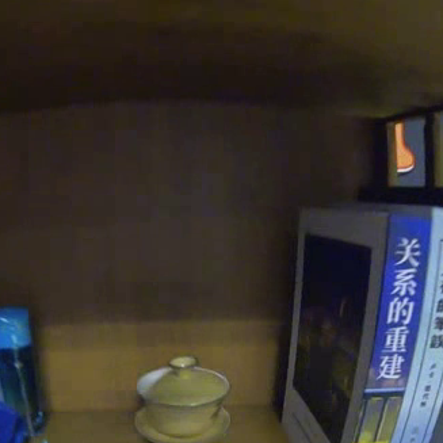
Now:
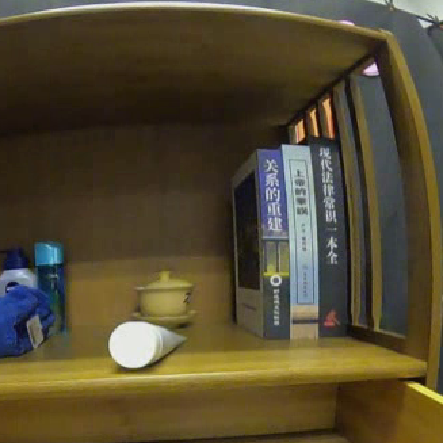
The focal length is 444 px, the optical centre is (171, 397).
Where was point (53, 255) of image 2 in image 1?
[16, 332]
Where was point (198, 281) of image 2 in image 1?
[228, 360]
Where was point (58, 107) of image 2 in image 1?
[15, 80]
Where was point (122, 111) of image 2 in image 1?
[126, 82]
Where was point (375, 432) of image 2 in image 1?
out of view
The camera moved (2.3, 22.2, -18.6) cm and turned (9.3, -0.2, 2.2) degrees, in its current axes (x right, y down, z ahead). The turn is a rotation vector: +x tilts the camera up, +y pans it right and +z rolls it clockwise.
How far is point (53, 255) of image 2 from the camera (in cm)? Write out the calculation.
Same point in image 1: (16, 332)
Lens distortion: too large to triangulate
Estimated depth: about 56.5 cm
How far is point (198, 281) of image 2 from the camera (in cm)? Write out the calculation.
Same point in image 1: (228, 360)
Lens distortion: too large to triangulate
Estimated depth: about 65.2 cm
